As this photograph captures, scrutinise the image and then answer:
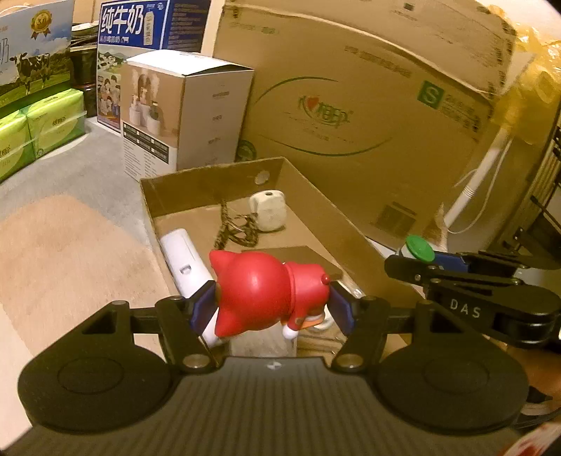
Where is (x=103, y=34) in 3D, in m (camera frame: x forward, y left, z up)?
(0.325, 0.331, 0.364)

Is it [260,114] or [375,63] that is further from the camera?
[260,114]

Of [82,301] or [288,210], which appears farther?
[288,210]

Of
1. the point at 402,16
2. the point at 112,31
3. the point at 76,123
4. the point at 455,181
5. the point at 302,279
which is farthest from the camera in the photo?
the point at 76,123

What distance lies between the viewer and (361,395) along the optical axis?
46 millimetres

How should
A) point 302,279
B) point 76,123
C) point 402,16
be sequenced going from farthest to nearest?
point 76,123 → point 402,16 → point 302,279

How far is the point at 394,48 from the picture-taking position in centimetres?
23.4

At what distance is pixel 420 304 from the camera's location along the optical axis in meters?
0.09

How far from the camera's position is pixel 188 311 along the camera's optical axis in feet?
0.33

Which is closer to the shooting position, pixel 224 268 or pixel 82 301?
pixel 224 268

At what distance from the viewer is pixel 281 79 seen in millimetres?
319

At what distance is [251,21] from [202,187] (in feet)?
0.81

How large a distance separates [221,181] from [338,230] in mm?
167

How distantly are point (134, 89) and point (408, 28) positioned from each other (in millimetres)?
346

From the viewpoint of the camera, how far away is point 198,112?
0.909ft

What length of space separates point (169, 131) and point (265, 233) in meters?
0.18

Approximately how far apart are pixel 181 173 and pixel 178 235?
0.08 m

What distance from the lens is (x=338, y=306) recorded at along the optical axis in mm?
116

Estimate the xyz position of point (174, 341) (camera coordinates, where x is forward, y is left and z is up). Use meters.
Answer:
(0.068, 0.029, -0.035)

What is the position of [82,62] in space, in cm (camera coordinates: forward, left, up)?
(37.4, 41.8, 34.9)

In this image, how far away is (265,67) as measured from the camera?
1.042 ft

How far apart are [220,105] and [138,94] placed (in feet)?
0.36

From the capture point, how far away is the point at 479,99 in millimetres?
216
